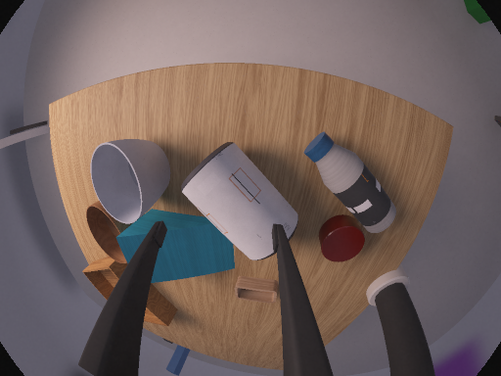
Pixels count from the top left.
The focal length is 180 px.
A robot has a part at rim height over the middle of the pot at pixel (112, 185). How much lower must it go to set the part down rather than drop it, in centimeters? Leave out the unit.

6.9

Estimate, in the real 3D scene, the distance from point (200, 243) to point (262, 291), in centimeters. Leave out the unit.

12.7

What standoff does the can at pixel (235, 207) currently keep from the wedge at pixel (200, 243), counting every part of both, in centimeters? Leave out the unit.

2.5

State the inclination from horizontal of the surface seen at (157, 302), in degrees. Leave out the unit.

90

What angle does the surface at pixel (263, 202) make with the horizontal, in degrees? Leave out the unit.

52

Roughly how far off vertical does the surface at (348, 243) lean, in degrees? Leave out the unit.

90

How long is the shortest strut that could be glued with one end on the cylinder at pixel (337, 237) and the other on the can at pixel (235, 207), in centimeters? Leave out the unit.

4.5

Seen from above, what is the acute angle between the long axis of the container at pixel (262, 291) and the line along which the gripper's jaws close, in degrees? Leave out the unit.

1

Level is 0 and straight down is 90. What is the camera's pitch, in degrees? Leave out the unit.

66

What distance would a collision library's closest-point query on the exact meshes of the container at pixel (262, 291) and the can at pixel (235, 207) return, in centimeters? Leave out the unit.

9.8

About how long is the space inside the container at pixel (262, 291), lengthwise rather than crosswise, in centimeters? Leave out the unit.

6.1

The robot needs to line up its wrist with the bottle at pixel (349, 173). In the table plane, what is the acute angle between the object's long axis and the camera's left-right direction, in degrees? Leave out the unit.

39

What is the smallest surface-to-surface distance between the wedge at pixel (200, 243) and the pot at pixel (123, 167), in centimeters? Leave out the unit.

1.7

